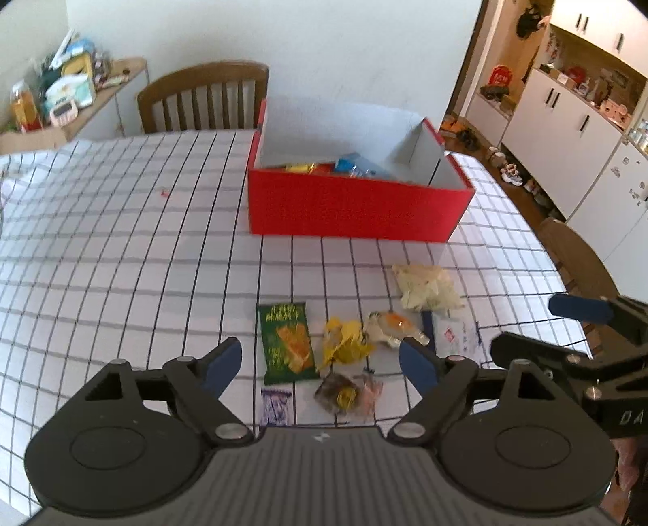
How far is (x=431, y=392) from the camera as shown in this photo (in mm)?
75

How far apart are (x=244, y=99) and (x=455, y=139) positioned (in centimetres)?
219.8

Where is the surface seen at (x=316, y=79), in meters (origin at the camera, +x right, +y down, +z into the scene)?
(-0.018, -0.745, 1.019)

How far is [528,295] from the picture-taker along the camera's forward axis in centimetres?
38.6

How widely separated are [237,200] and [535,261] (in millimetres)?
502

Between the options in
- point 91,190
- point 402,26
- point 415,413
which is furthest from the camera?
point 402,26

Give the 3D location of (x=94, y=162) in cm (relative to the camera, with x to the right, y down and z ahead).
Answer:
(-45.3, -21.5, 45.1)

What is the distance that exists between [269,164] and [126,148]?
1.026 ft

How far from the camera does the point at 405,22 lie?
0.826 metres

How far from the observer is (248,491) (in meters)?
0.042

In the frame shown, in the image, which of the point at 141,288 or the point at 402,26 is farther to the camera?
the point at 402,26

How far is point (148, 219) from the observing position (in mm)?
380

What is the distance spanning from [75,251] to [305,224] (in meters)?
0.336

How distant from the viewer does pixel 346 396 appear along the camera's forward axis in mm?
253

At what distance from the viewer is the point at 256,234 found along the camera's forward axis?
0.381m

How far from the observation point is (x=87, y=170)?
0.434m

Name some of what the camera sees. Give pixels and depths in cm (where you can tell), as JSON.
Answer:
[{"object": "small purple sachet", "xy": [276, 406], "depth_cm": 26.2}, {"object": "green packet", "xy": [286, 343], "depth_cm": 28.9}, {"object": "worktop", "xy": [121, 251], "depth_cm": 34.1}, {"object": "red box", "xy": [352, 208], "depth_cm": 35.0}, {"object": "brownish clear packet", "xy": [347, 393]}, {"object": "crumpled yellow wrapper", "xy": [344, 340], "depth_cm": 27.1}]

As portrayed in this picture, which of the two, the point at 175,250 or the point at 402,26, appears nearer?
the point at 175,250
